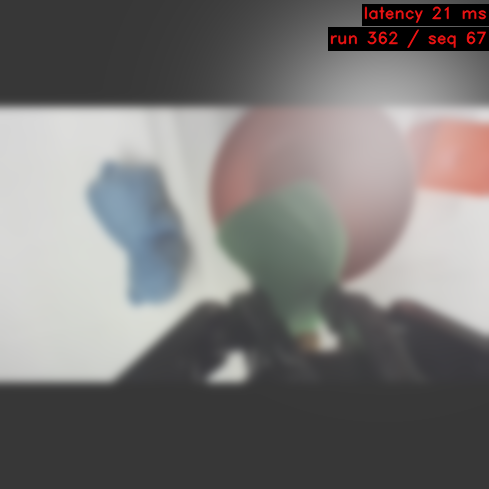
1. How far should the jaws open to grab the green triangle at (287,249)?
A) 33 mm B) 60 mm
B) 60 mm
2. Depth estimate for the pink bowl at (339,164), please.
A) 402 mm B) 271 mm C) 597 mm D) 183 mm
B) 271 mm
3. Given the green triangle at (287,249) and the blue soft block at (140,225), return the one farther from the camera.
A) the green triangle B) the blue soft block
B) the blue soft block
